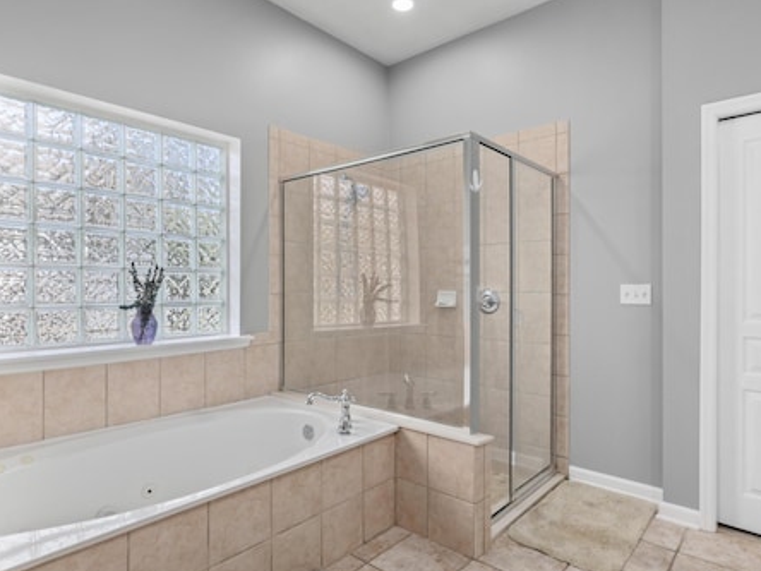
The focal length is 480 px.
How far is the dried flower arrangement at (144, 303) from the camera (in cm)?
232.6
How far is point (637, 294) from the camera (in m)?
2.58
